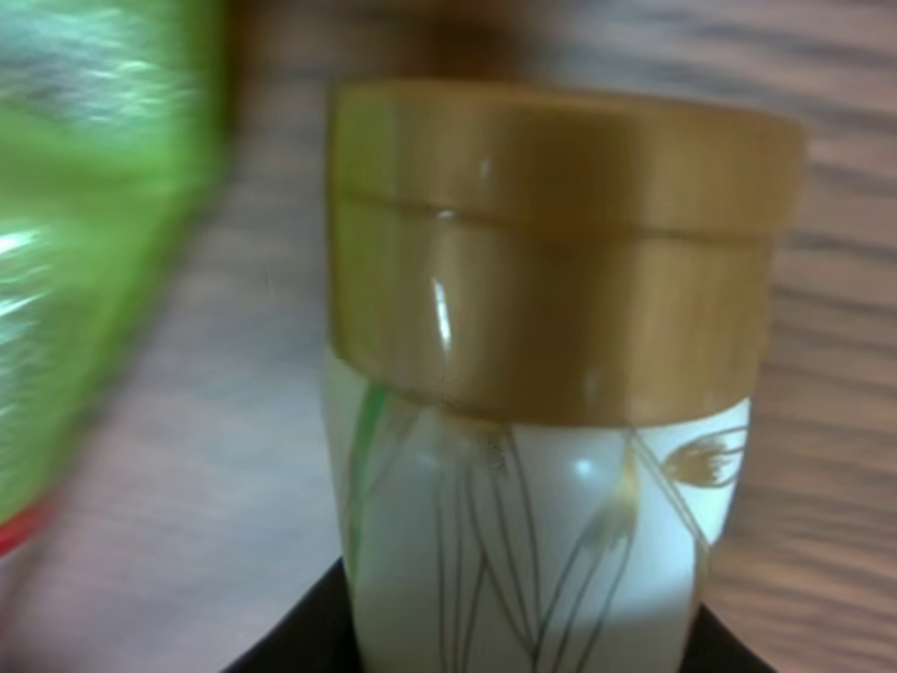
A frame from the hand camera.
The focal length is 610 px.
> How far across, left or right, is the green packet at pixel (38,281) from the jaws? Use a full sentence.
The TCP must translate sideways to align with the green packet at pixel (38,281), by 8 centimetres left.
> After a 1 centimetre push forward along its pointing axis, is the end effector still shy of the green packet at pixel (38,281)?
yes
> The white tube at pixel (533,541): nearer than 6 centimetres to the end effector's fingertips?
yes
